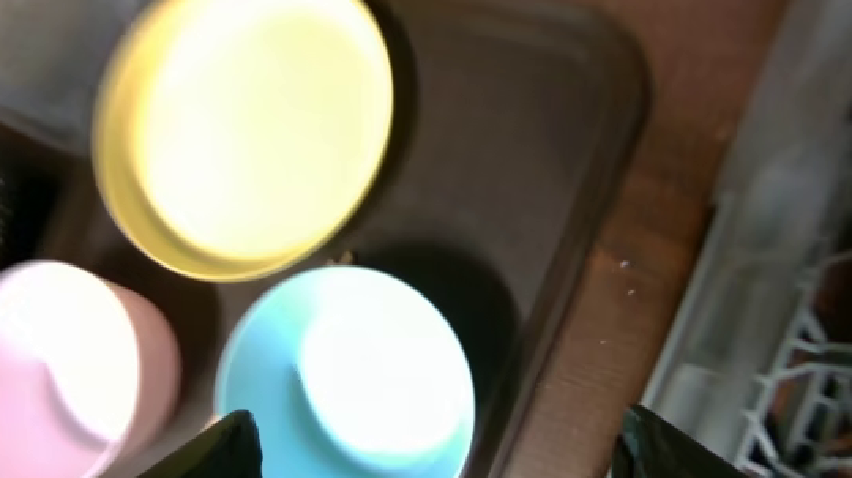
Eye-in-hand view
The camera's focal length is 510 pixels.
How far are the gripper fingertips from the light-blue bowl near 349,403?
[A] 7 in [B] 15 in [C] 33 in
A
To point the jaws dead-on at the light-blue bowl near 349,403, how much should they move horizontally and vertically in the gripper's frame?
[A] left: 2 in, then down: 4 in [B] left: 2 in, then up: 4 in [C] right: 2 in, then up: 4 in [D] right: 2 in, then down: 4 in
A
